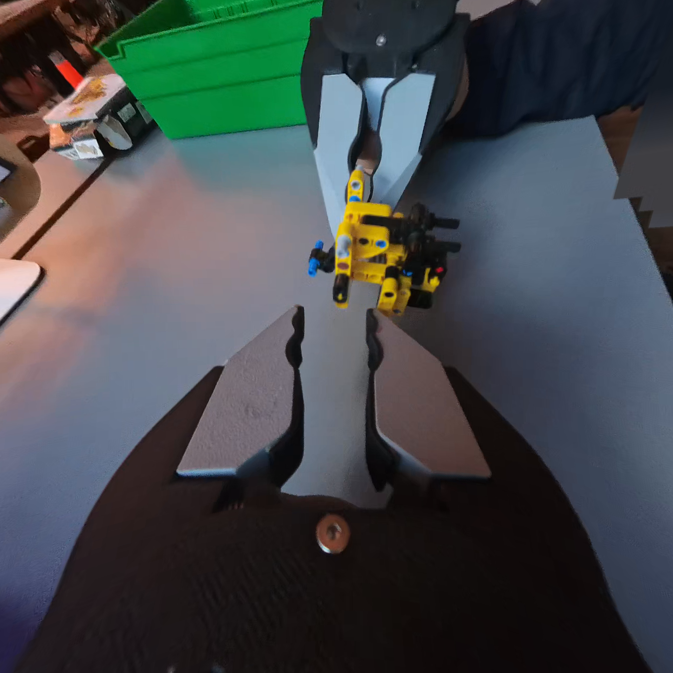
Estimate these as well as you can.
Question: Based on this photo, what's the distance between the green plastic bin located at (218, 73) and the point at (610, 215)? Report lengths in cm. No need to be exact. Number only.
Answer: 41

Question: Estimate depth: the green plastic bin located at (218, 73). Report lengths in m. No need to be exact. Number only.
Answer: 0.32

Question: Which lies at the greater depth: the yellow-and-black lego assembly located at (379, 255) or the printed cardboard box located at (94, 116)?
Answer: printed cardboard box

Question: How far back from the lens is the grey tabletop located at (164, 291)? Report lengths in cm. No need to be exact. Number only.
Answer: 25

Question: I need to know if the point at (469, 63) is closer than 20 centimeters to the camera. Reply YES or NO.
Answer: NO

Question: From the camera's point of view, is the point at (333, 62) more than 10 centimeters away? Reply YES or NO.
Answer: YES

